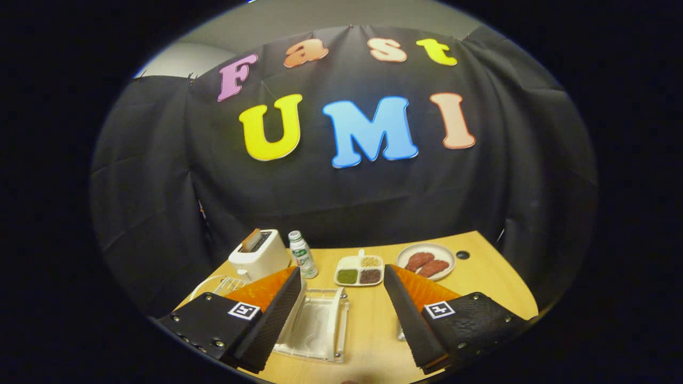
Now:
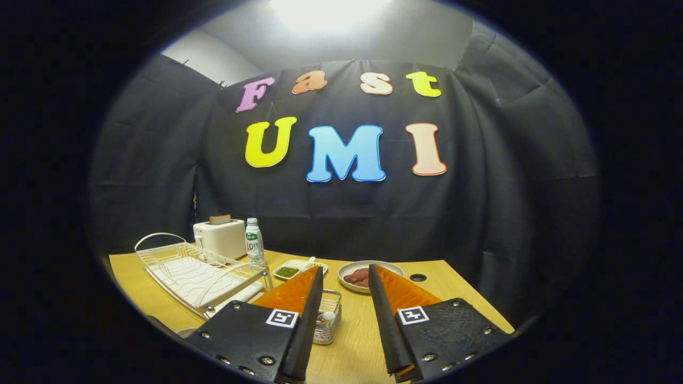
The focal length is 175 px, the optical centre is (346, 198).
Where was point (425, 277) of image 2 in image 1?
[468, 253]
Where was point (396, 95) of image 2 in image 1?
[411, 63]
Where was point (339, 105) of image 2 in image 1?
[351, 76]
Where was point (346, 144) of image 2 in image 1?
[370, 120]
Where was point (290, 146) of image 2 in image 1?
[302, 129]
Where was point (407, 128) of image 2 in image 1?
[432, 98]
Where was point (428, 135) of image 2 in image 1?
[453, 105]
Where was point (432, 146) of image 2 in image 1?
[459, 117]
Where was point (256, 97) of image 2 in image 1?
[239, 79]
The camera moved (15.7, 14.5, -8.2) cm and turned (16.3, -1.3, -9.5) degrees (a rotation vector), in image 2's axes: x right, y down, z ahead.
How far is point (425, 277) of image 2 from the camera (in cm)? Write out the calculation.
Same point in image 1: (468, 253)
Lens distortion: too large to triangulate
Estimated depth ~ 48.1 cm
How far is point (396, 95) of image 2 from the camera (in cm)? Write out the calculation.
Same point in image 1: (411, 63)
Lens distortion: too large to triangulate
Estimated depth ~ 79.3 cm
